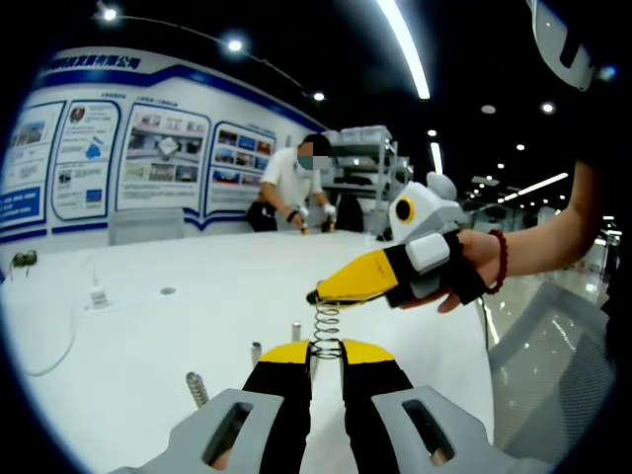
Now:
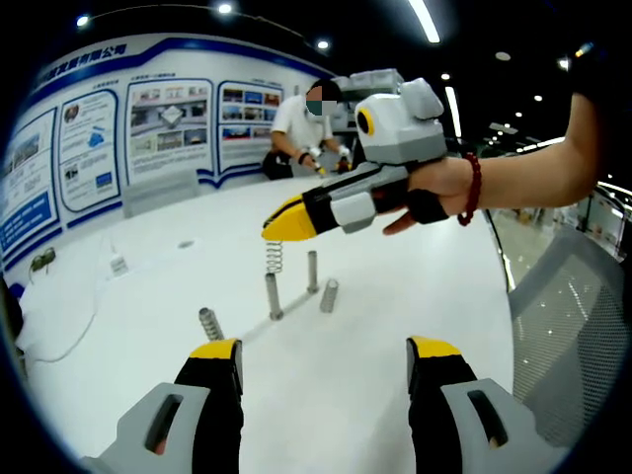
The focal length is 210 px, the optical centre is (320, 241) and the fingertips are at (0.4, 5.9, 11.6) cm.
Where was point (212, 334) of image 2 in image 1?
[200, 399]
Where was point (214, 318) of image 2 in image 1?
[201, 384]
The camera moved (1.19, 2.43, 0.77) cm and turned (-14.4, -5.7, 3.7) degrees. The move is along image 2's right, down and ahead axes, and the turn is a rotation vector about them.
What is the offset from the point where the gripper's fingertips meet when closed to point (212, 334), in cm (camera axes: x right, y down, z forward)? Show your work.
Same point in image 1: (200, 399)
Lens distortion: too large to triangulate
Depth by eye ≈ 15.7 cm
Right of the camera ≈ -9.7 cm
Down from the camera ≈ 8.3 cm
Offset = (right, down, depth) - fingertips = (-9.7, 8.3, 15.7) - (0.4, 5.9, 11.6) = (-10.1, 2.4, 4.1) cm
Between the fingers? no
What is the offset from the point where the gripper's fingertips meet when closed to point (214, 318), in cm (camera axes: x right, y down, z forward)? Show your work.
Same point in image 1: (201, 384)
Lens distortion: too large to triangulate
Depth by eye ≈ 16.1 cm
Right of the camera ≈ -9.5 cm
Down from the camera ≈ 6.8 cm
Offset = (right, down, depth) - fingertips = (-9.5, 6.8, 16.1) - (0.4, 5.9, 11.6) = (-9.9, 0.9, 4.5) cm
Between the fingers? no
